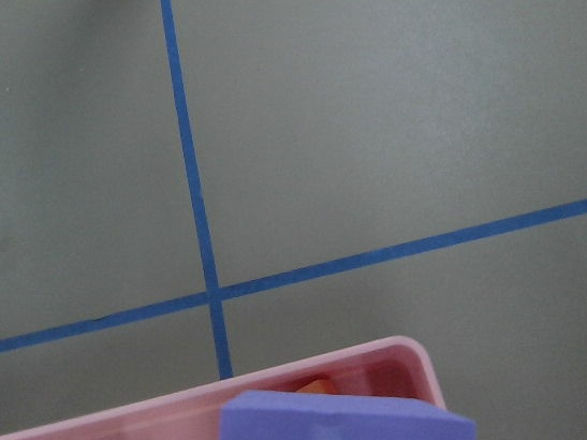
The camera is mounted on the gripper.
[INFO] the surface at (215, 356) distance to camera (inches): 14
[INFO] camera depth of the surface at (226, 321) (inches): 15
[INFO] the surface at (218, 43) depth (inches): 17
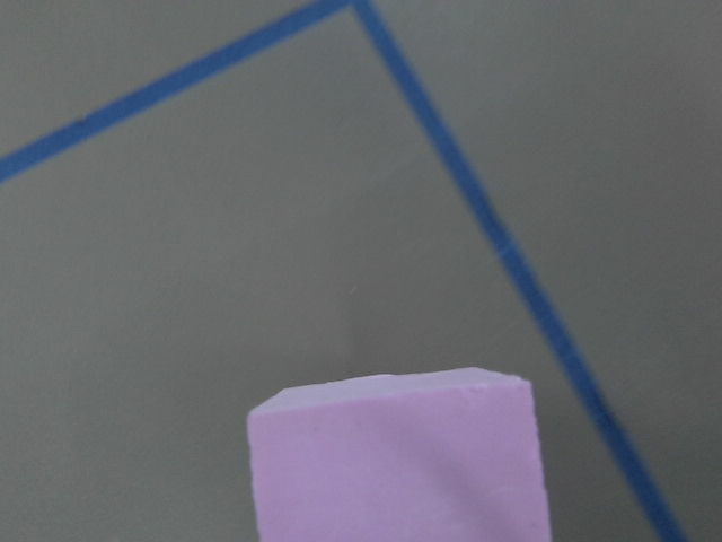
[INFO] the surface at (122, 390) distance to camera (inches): 9
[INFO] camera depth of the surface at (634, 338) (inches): 9
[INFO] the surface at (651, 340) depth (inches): 9
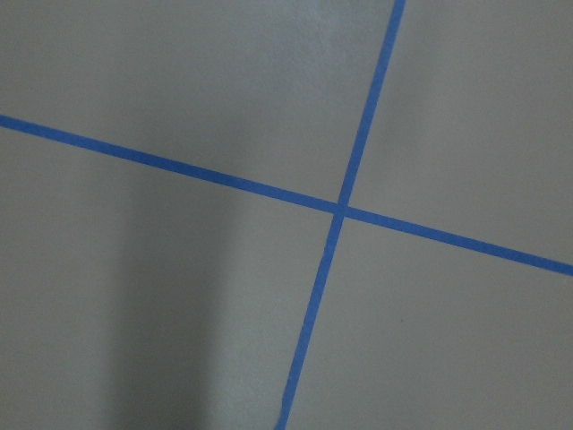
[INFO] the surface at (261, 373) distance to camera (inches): 15
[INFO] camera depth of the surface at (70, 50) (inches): 14
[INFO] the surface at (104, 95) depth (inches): 14
